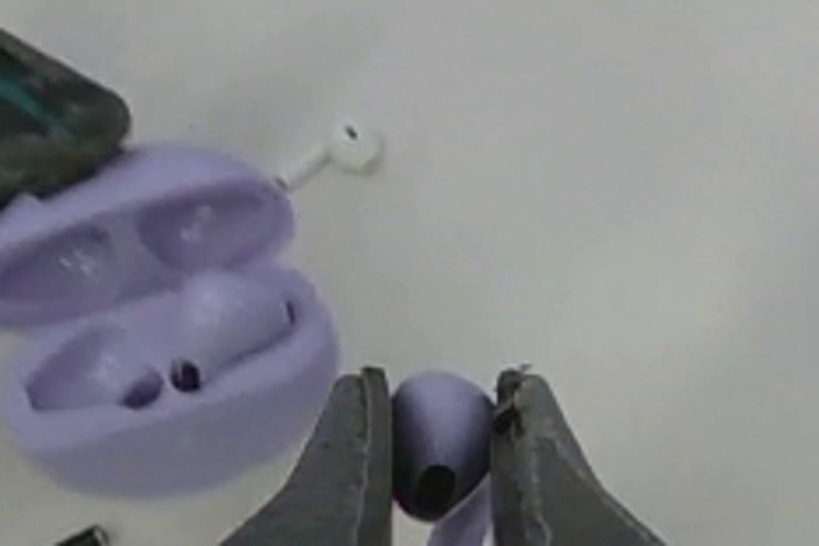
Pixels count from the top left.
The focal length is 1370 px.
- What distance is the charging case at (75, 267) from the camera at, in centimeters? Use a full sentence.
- In camera coordinates, the charging case at (75, 267) has a depth of 20 centimeters.
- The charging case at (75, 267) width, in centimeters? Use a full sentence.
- Edge to edge, the charging case at (75, 267) spans 4 centimeters.
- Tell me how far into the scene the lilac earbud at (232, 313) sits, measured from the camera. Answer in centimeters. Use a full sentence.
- The lilac earbud at (232, 313) is at a depth of 19 centimeters.
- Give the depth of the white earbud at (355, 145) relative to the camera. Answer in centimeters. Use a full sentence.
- From the viewpoint of this photo, the white earbud at (355, 145) is 40 centimeters away.
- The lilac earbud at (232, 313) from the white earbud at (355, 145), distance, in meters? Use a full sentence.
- The 3D distance between the lilac earbud at (232, 313) and the white earbud at (355, 145) comes to 0.22 meters.
